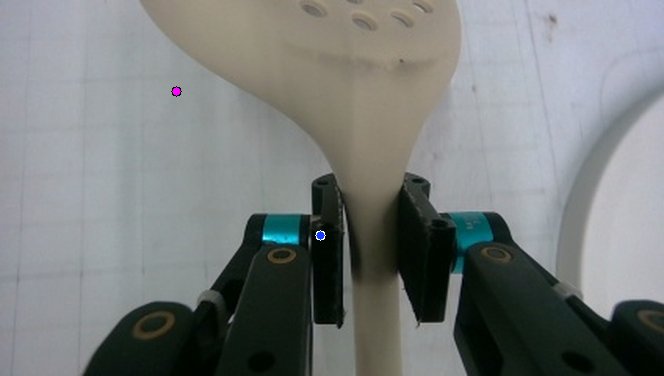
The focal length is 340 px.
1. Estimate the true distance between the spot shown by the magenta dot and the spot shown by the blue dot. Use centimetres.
10.9 centimeters
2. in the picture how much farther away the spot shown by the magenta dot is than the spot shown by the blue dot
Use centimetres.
7.3 centimeters
